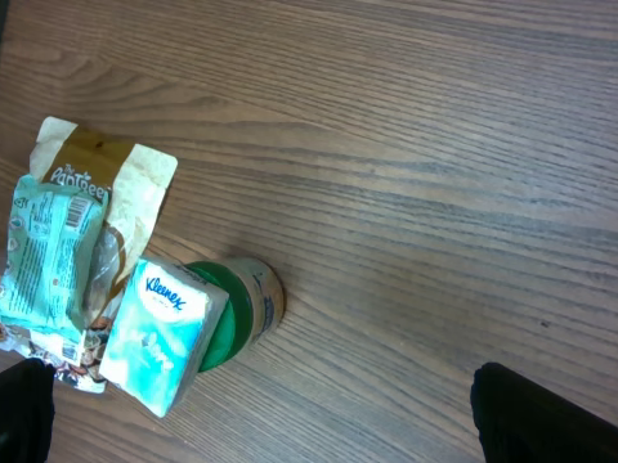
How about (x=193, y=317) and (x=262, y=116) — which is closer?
(x=193, y=317)

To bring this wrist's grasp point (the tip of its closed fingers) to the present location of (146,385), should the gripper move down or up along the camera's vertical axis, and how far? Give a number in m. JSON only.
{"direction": "down", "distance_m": 0.050}

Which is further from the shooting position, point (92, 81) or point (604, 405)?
point (92, 81)

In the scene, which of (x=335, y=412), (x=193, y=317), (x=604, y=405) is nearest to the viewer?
(x=193, y=317)

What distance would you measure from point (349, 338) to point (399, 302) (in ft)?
0.146

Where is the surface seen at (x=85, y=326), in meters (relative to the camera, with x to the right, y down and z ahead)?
(-0.190, 0.081, 0.340)

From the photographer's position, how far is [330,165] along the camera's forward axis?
306 millimetres

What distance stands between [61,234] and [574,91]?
37.5 cm

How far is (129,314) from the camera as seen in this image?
8.88 inches

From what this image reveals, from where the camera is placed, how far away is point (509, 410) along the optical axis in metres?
0.085

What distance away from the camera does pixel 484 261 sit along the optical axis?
27.7cm

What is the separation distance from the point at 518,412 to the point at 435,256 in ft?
0.685

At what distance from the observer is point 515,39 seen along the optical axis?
0.271 m

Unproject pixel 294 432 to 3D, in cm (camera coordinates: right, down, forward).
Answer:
(-1.2, 15.3, 31.6)

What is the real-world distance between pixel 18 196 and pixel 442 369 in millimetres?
349

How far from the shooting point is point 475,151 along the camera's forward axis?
278mm

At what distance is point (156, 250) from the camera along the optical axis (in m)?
0.351

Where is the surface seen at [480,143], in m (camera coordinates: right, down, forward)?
(0.109, -0.057, 0.277)

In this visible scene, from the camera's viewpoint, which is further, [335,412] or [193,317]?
[335,412]

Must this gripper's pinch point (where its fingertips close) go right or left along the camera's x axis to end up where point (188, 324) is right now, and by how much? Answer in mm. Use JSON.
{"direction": "left", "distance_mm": 55}

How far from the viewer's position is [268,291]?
0.937 feet

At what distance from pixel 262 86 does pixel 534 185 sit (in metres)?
0.201

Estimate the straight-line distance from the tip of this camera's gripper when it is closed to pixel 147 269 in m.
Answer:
0.153

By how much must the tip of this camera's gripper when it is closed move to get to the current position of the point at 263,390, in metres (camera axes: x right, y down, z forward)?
(-0.028, 0.089, 0.229)

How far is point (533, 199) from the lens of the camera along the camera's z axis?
0.882 feet

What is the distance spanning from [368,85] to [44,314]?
305mm

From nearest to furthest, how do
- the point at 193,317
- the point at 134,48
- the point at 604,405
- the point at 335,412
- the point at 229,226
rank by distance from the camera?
the point at 193,317 → the point at 604,405 → the point at 335,412 → the point at 229,226 → the point at 134,48
